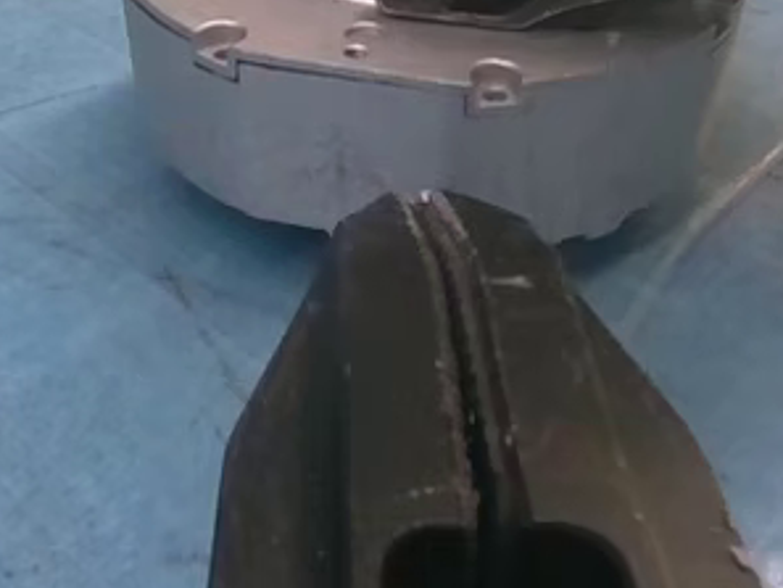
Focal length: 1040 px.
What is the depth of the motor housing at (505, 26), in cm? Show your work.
Actual size ≈ 7.8 cm
Edge pixels: (124, 10), (732, 37)
Size in pixels = √((732 − 124)² + (37 − 10)²) = 609 px
Depth = focal length × actual size ÷ size in pixels = 1040 × 7.8 ÷ 609 = 13.3 cm
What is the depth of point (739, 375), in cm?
13.6
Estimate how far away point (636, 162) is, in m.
0.127
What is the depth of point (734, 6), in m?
0.132
